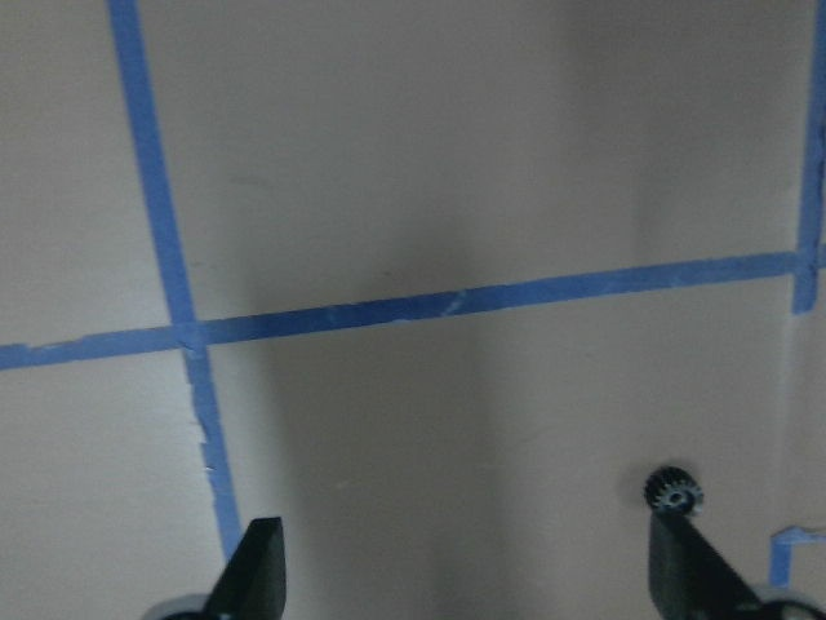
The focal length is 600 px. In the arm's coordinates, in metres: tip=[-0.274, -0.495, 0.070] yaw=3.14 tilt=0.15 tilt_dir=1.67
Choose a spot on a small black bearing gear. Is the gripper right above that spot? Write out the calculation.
Small black bearing gear: at (673, 491)
Spot straight below the gripper: (444, 406)
Error right in the image ≈ 0.093 m
Error up in the image ≈ -0.038 m
Image right, in the arm's axes = (cos(yaw), sin(yaw)) = (cos(3.14), sin(3.14)) = (-1.000, 0.002)
Image up, in the arm's axes = (-sin(yaw), cos(yaw)) = (-0.002, -1.000)
Move = error right × image right + error up × image up = 0.093 × (-1.000, 0.002) + (-0.038) × (-0.002, -1.000) = (-0.093, 0.038) m
Target = tip + move = (-0.274, -0.495) + (-0.093, 0.038) = (-0.367, -0.457) m
Length of the move = √((-0.093)² + 0.038²) = 0.100 m
Lined up (within 0.02 m)? 0.100 ≥ 0.02, so no
